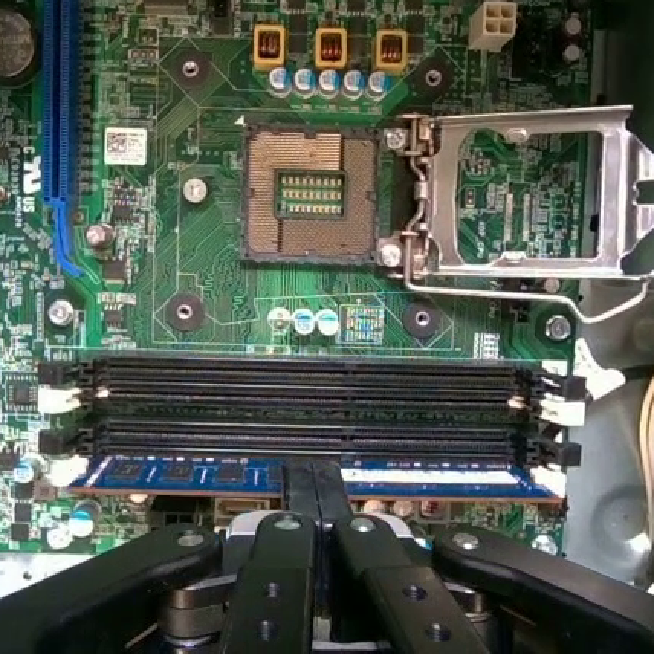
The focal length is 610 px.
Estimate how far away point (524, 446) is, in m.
0.184
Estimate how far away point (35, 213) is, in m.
0.188
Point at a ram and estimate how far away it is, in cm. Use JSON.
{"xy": [176, 472], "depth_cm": 17.6}
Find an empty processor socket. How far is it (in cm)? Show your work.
Position in the image: (306, 197)
Edges: (309, 261), (313, 130)
Size in pixels = sqrt((313 - 309)^2 + (261 - 130)^2) = 131 px
True size ≈ 4.0 cm
Distance = focal length * true size / size in pixels = 610 * 4.0 / 131 = 18.6 cm
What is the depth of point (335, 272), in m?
0.190
